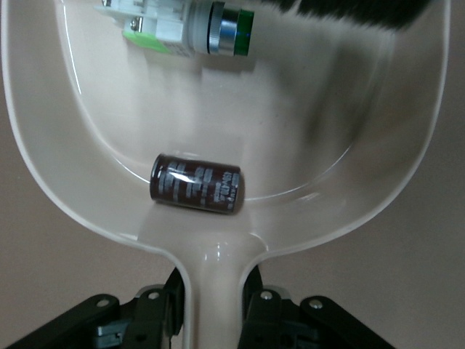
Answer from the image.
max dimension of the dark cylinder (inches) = 2.2
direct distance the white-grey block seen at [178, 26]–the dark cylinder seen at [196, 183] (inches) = 3.5
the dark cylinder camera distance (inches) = 6.9
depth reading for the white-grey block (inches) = 6.1
